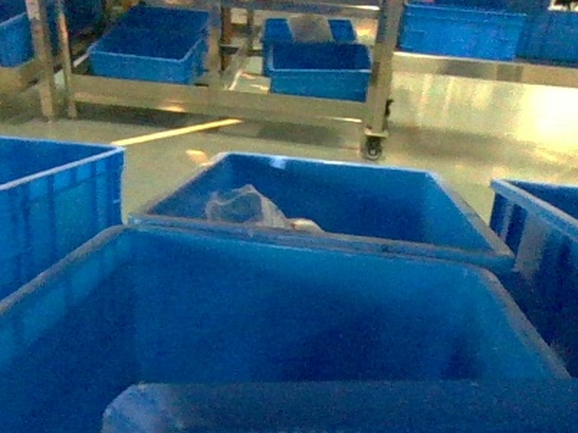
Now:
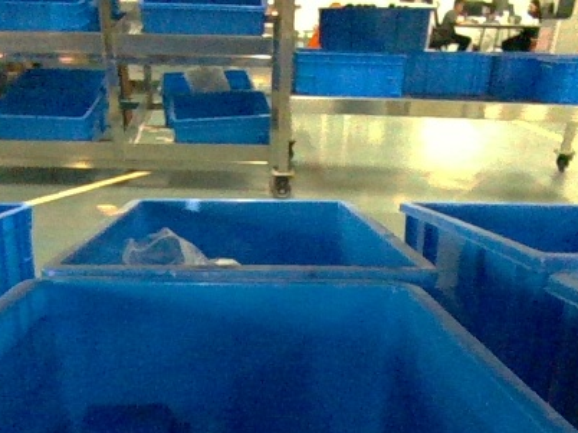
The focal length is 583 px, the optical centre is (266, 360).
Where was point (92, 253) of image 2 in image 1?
[176, 204]
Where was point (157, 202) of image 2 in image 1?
[244, 156]
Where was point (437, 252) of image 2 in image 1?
[523, 236]
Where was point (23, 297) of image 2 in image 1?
[110, 242]
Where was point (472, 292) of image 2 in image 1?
[551, 283]
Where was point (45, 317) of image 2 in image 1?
[128, 262]
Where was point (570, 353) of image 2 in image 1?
out of view
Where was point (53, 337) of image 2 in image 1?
[133, 282]
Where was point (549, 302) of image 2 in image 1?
out of view
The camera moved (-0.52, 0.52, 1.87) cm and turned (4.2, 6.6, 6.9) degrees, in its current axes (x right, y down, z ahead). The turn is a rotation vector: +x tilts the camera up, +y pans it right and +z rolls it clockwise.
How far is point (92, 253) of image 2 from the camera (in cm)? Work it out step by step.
In image 1: (176, 204)
Lens distortion: small
Without the rotation = (176, 204) rotated by (-4.2, -6.6, -6.9) degrees = (92, 261)
Parallax in y = 261 - 253 = 8 px, too small to triangulate
Estimated depth ≈ 60.6 cm
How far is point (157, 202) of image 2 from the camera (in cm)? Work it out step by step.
In image 1: (244, 156)
Lens distortion: small
Without the rotation = (244, 156) rotated by (-4.2, -6.6, -6.9) degrees = (156, 209)
Parallax in y = 209 - 202 = 7 px, too small to triangulate
Estimated depth ≈ 90.7 cm
